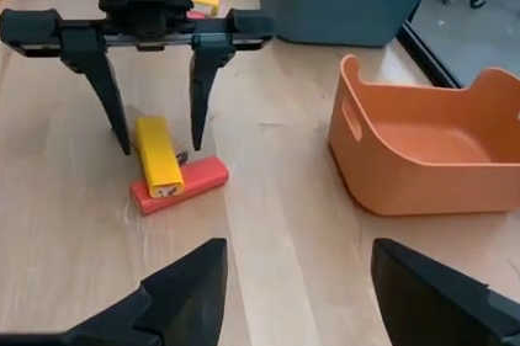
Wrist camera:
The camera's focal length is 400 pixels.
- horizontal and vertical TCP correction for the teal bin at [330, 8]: Right: 2.6 inches, up: 3.4 inches.
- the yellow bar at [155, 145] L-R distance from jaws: Left: 3.8 inches.
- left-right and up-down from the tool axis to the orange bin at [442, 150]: Right: 6.9 inches, down: 2.3 inches.
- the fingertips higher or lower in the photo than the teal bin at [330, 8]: Lower.
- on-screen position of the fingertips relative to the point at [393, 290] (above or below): Above.
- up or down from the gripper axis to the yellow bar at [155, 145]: Down.
